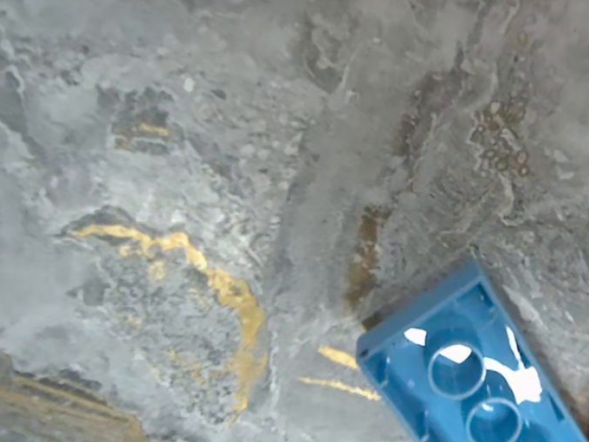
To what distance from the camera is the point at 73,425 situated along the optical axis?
0.502 feet

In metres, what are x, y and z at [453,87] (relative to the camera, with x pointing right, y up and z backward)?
(0.033, 0.026, -0.118)

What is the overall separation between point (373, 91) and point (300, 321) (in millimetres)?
51

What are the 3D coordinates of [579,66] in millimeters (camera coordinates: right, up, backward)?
(60, 31, -113)

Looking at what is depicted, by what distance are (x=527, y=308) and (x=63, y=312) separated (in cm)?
10.2

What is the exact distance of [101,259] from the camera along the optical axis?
0.140 meters

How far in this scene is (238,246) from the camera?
0.135 m

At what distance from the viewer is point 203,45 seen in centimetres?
12.4

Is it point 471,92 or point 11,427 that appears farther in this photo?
point 11,427

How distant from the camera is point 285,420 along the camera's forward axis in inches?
5.79

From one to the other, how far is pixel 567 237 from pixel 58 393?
118 mm

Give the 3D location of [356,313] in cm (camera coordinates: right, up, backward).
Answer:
(1.5, -2.0, -13.7)

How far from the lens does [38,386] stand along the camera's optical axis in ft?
0.495

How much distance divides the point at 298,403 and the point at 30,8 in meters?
0.094

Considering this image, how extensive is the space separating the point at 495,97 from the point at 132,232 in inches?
3.19

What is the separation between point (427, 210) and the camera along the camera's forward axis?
0.417 ft

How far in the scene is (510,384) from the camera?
0.127 m

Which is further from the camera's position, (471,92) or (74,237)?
(74,237)

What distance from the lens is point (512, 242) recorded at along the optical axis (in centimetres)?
12.7

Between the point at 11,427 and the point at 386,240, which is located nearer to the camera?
the point at 386,240
